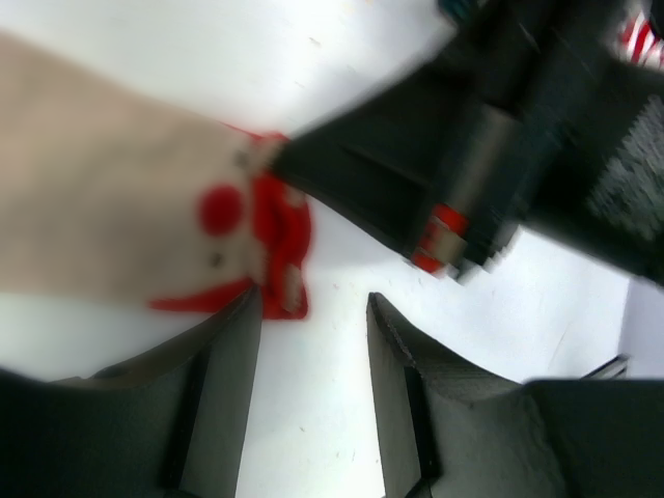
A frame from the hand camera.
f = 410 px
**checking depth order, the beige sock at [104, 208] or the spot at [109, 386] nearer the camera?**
spot at [109, 386]

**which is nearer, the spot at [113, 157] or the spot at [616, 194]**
spot at [616, 194]

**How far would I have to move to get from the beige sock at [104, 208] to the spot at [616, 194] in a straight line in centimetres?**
15.7

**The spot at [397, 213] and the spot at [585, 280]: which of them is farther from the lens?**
spot at [585, 280]

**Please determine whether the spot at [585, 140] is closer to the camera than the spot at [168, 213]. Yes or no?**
yes

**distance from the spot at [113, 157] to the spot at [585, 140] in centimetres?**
14.7

